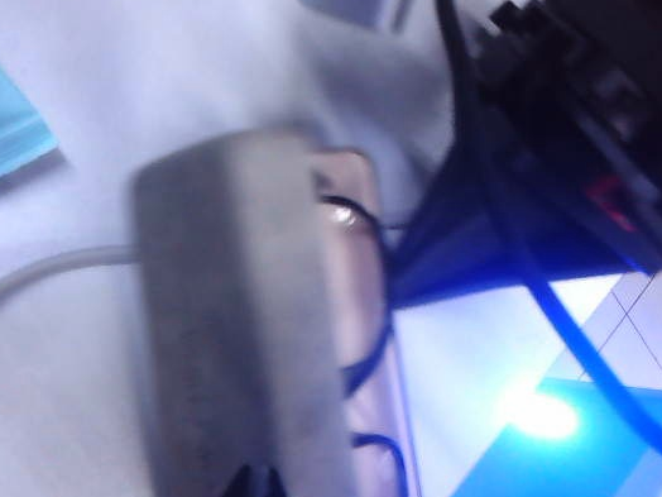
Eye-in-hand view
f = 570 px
Query: Find the difference in distance from the camera, the surface at 255,75 versus the surface at 54,391.
a. 2.8 cm b. 9.0 cm c. 5.0 cm d. 1.5 cm
Result: a
Query: How much more distant from the viewpoint is the surface at 279,38 than the surface at 97,171?
a. 1.6 cm b. 2.6 cm c. 4.2 cm
Result: b
Query: Distance from camera: which is greater, the surface at 517,430 or the surface at 464,154?
a. the surface at 464,154 b. the surface at 517,430
Result: b
